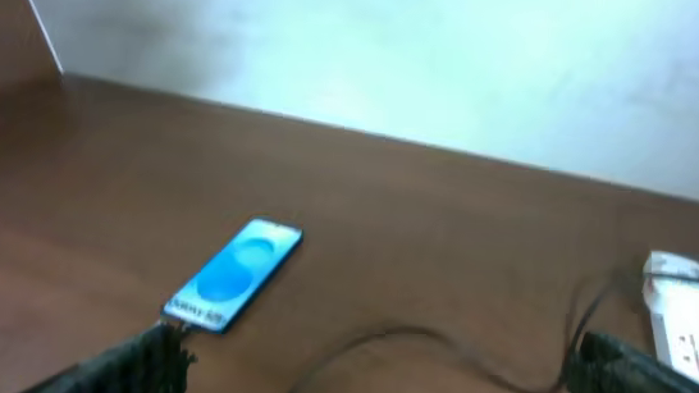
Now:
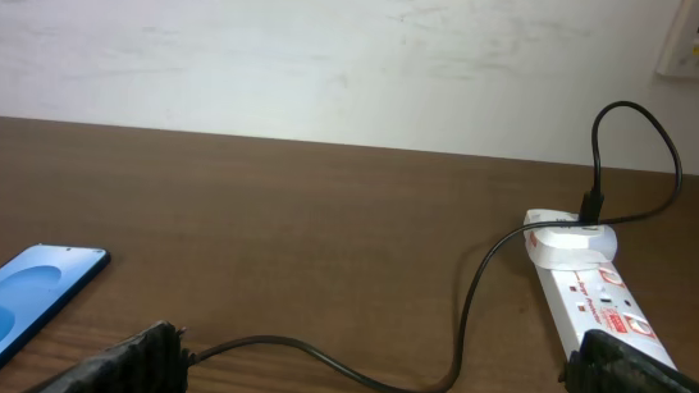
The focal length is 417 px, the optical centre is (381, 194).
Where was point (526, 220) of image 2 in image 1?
[648, 265]
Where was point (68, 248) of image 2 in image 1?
[276, 226]
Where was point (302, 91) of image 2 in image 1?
[451, 107]
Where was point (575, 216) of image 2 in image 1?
[698, 271]
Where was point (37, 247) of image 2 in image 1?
[257, 223]
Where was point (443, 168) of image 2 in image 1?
[573, 192]
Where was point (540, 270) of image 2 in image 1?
[653, 315]
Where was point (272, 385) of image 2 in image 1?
[418, 361]
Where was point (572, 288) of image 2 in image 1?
[682, 338]
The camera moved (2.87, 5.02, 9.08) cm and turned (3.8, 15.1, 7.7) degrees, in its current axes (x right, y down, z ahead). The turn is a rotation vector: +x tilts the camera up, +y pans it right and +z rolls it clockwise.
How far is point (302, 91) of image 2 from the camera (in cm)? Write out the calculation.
Same point in image 1: (451, 107)
Lens distortion: small
With the camera's turn undone = (451, 107) rotated by (-3.8, -15.1, -7.7) degrees = (330, 135)
Disparity in y = 135 - 91 = 44 px
Pixels from centre = 135 - 194 = -59 px
Depth = (focal length · move down - pixels from centre · move ahead) / disparity = (417 · 5.02 - (-59) · 9.08) / 44 = (2093.34 - (-535.72)) / 44 = 2629.06 / 44 = 59.8 cm
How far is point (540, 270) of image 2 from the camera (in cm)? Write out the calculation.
Same point in image 1: (653, 315)
Lens distortion: small
With the camera's turn undone = (653, 315) rotated by (-3.8, -15.1, -7.7) degrees = (533, 301)
Disparity in y = 301 - 270 = 31 px
Pixels from centre = 301 - 194 = 107 px
Depth = (focal length · move down - pixels from centre · move ahead) / disparity = (417 · 5.02 - 107 · 9.08) / 31 = (2093.34 - 971.56) / 31 = 1121.78 / 31 = 36.2 cm
